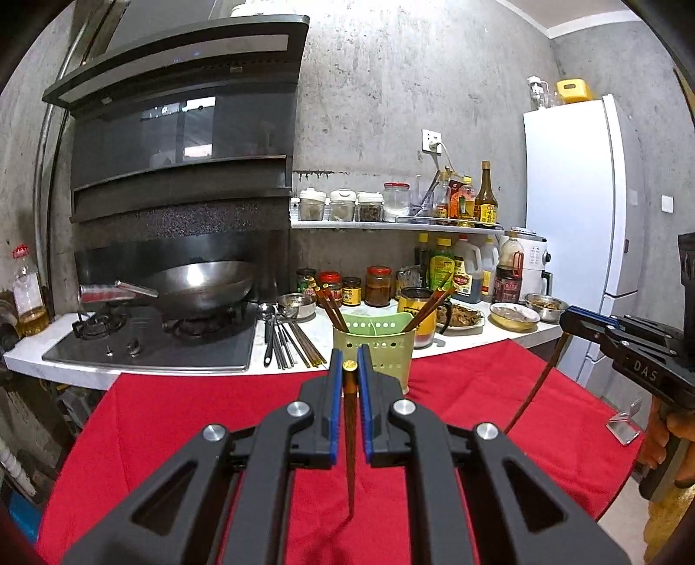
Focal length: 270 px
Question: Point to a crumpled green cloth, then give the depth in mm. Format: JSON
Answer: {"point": null, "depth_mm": null}

Question: Depth estimate for the red-clothed table at [174, 417], please. (Unit: mm) Roughly is fine. Format: JSON
Answer: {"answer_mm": 344}

